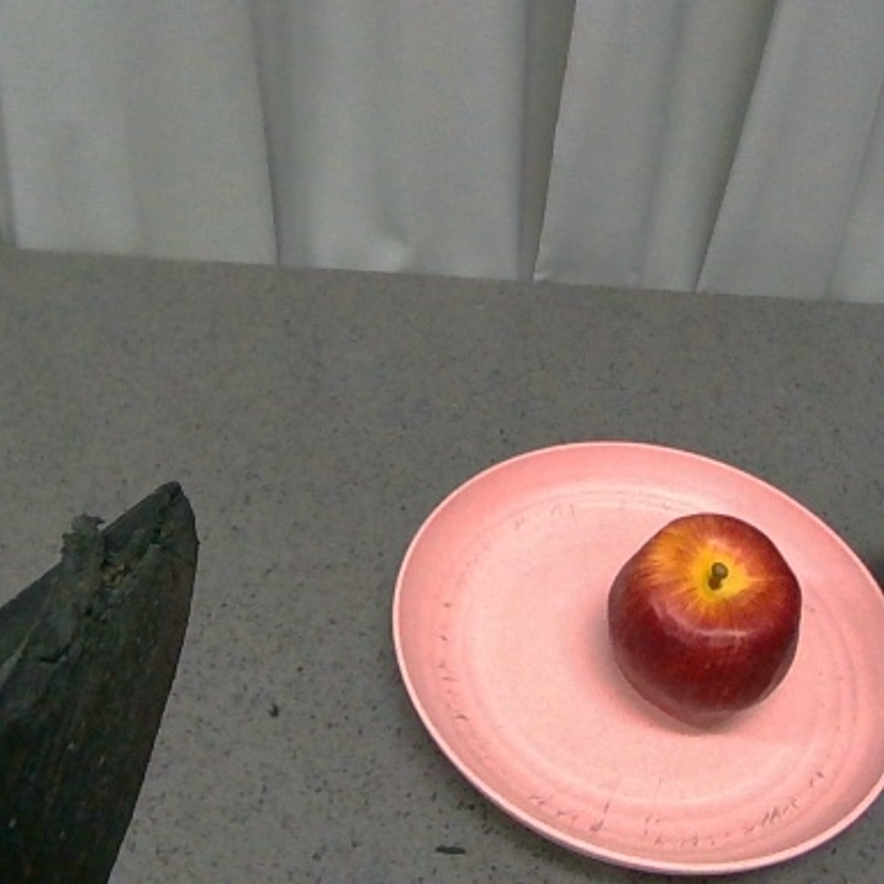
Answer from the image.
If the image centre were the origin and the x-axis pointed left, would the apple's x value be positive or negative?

negative

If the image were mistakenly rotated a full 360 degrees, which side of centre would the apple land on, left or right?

right

